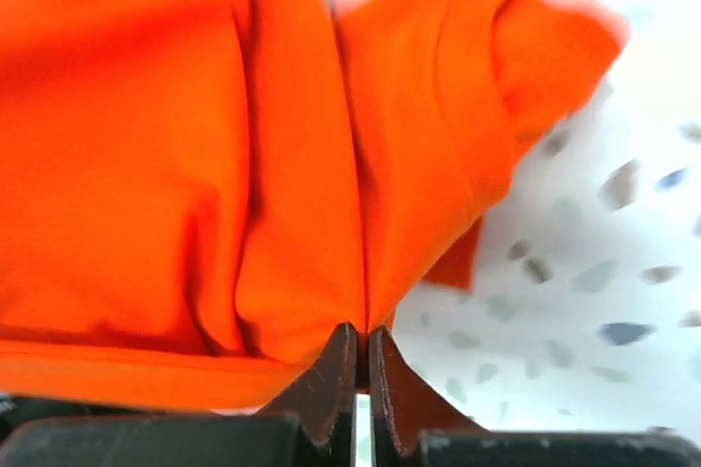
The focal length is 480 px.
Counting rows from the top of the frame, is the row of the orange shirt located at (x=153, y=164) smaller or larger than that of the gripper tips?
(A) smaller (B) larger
(A)
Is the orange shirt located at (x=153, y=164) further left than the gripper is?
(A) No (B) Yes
(B)
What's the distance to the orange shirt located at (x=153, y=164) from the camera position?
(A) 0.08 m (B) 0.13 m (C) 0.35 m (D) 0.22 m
(D)
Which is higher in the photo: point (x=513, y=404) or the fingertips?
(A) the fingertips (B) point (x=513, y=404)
(A)
